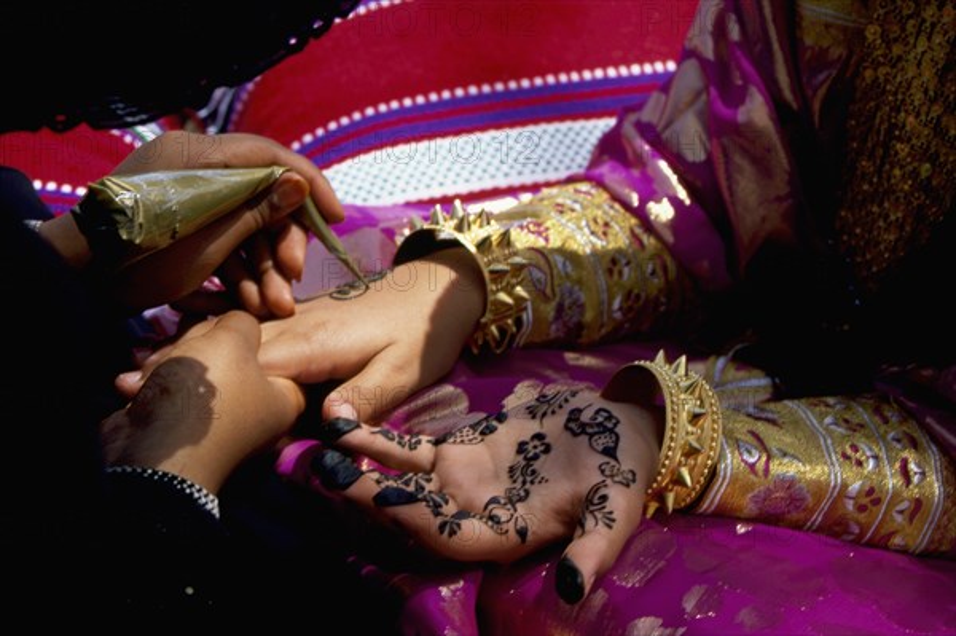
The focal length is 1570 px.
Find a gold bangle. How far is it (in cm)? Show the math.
Position in the image: (679, 427)
Endpoints: (658, 353), (692, 501)
Apparent size = sqrt((692 - 658)^2 + (501 - 353)^2) = 152 px
Real size: about 8.0 cm
Depth = focal length * real size / apparent size = 1570 * 8.0 / 152 = 82.6 cm
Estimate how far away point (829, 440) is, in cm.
86.3
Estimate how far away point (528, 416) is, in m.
0.858
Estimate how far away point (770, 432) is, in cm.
86.2
